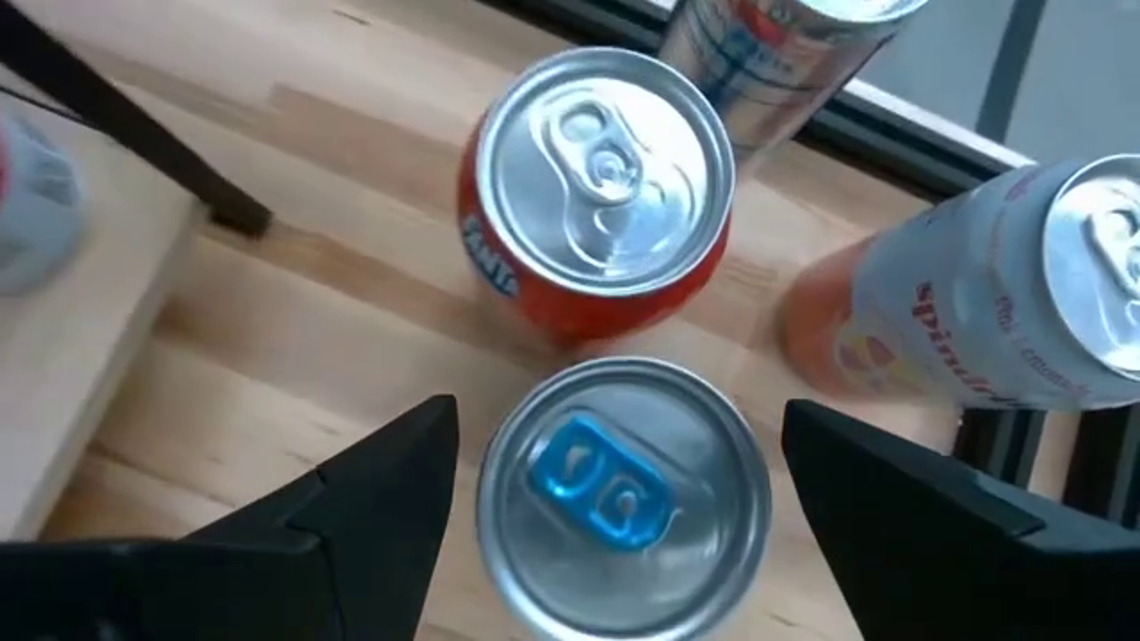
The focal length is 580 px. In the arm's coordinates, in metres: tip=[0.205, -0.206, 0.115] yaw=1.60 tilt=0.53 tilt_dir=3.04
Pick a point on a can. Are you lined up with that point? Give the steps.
Can: at (624, 504)
Spot straight below the gripper: (636, 418)
Error right in the image ≈ -0.003 m
Error up in the image ≈ -0.015 m
Image right, in the arm's axes = (cos(yaw), sin(yaw)) = (cos(1.60), sin(1.60)) = (-0.029, 1.000)
Image up, in the arm's axes = (-sin(yaw), cos(yaw)) = (-1.000, -0.029)
Move = error right · image right + error up · image up = -0.003 · (-0.029, 1.000) + (-0.015) · (-1.000, -0.029) = (0.015, -0.003) m
New position = tip + move = (0.205, -0.206) + (0.015, -0.003) = (0.220, -0.209) m
Distance to move = √(0.015² + (-0.003)²) = 0.015 m
Lined up (within 0.02 m)? 0.015 < 0.02, so yes
